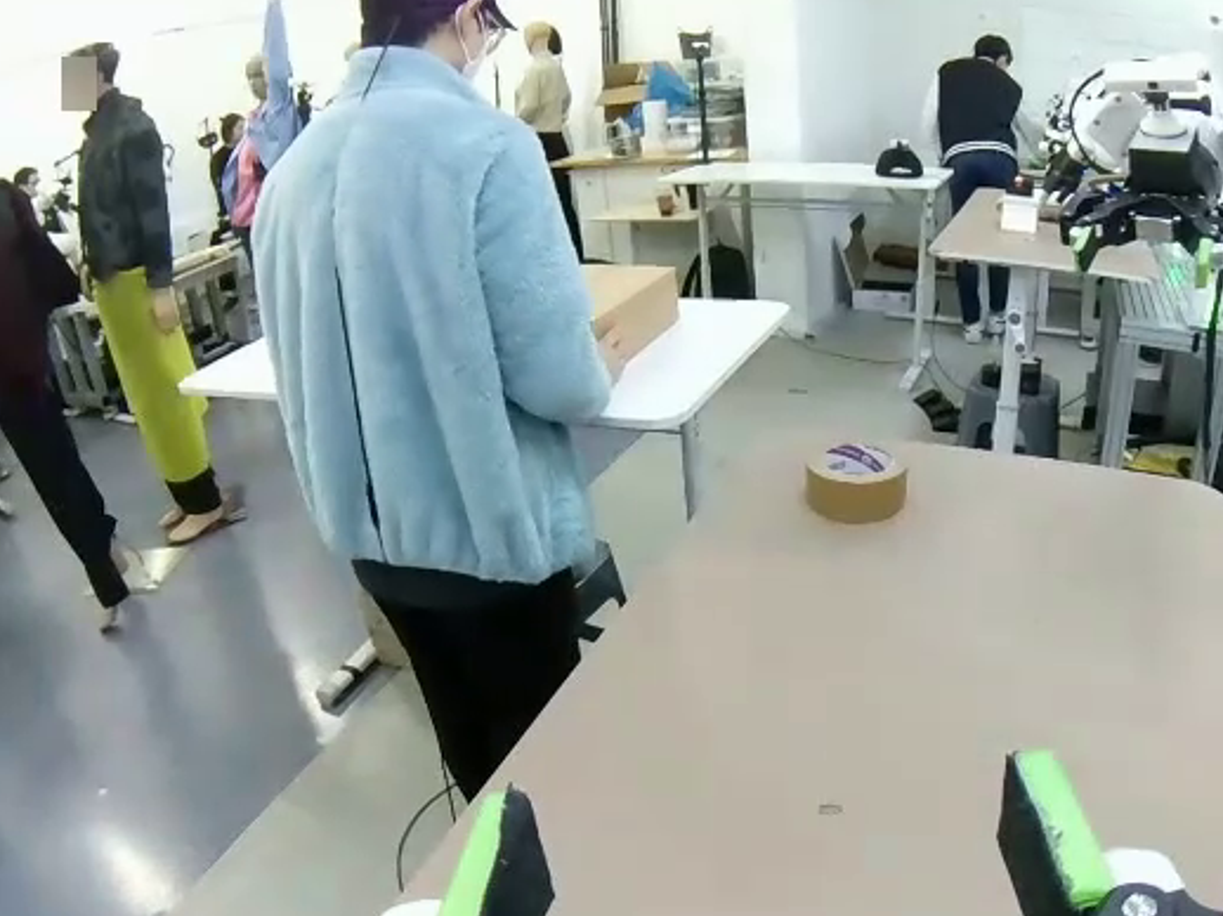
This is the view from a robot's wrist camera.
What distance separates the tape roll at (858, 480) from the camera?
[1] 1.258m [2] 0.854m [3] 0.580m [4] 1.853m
2
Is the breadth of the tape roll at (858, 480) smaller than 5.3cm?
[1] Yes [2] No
2
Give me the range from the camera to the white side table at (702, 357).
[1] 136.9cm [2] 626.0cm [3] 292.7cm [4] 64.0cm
1
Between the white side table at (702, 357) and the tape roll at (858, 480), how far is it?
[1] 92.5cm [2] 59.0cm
2
